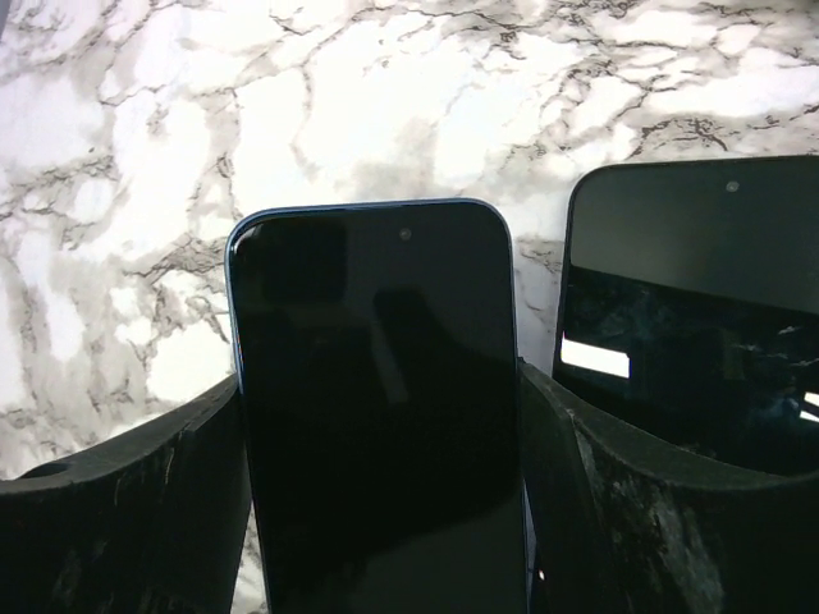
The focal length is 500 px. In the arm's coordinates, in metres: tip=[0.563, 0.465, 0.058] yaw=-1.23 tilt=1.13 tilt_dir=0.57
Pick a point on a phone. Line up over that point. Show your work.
Phone: pixel (374, 307)
Going straight down, the gripper lands at: (392, 376)
Error right in the image ≈ 0.010 m, after correcting for the viewing angle (in raw pixels, the point is left of the landing spot)
Error up in the image ≈ 0.014 m
Image right, in the arm's axes = (cos(yaw), sin(yaw)) = (cos(-1.23), sin(-1.23)) = (0.334, -0.942)
Image up, in the arm's axes = (-sin(yaw), cos(yaw)) = (0.942, 0.334)
Move = error right × image right + error up × image up = 0.010 × (0.334, -0.942) + 0.014 × (0.942, 0.334) = (0.017, -0.005) m
Goal = tip + move = (0.563, 0.465) + (0.017, -0.005) = (0.580, 0.460) m
Length of the move = √(0.017² + (-0.005)²) = 0.018 m
Lined up to begin with (within 0.02 m)? 0.018 < 0.02, so yes
